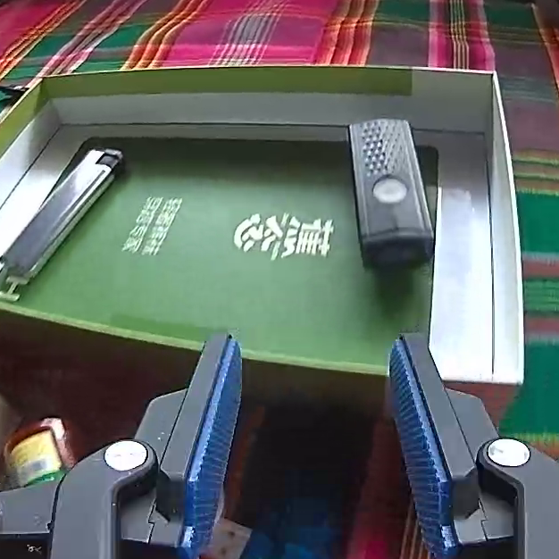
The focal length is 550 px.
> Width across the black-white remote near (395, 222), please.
approximately 1.0 inches
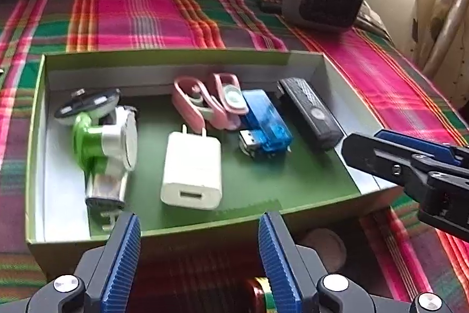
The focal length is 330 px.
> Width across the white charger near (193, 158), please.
approximately 1.3 inches
